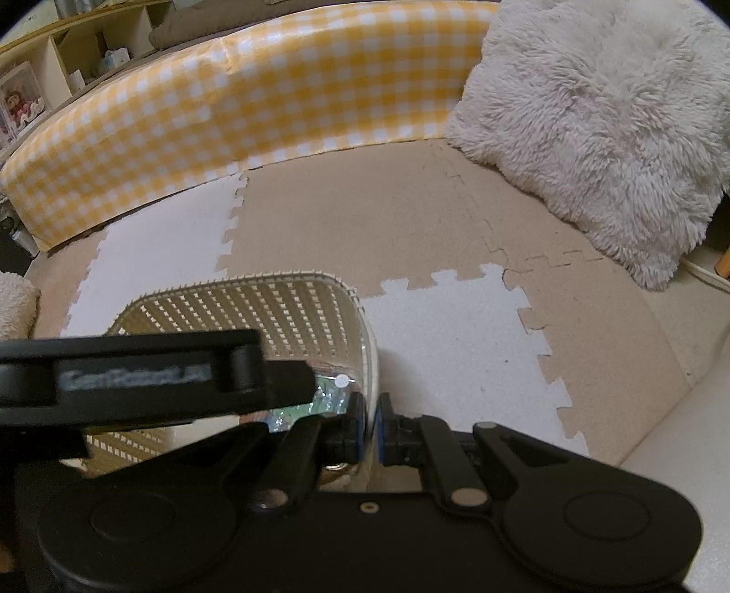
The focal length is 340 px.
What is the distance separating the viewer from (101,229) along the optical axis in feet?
1.529

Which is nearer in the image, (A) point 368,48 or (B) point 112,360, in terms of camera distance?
(B) point 112,360

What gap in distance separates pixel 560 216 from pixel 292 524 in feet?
1.282

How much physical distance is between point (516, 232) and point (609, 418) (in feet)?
0.687

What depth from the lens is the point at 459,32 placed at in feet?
1.026

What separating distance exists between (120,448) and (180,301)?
0.107 metres

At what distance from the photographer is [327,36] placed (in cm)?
30.6

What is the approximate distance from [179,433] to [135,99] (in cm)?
43.6

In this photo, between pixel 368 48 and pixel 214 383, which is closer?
pixel 214 383

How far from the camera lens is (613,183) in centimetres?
24.6

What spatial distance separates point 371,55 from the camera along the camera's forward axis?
0.339 metres

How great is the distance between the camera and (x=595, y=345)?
0.246 meters

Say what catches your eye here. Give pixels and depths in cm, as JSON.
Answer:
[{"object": "yellow checked bumper", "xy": [228, 115], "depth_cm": 37.5}]

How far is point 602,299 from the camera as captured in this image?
27.2 centimetres

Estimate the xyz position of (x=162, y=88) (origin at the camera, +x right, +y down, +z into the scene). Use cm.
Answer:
(-27.9, -30.3, 31.0)

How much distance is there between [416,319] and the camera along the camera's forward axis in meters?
0.284

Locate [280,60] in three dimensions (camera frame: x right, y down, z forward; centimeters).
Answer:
(-11.4, -31.7, 32.2)

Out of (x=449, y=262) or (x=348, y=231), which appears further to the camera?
(x=348, y=231)
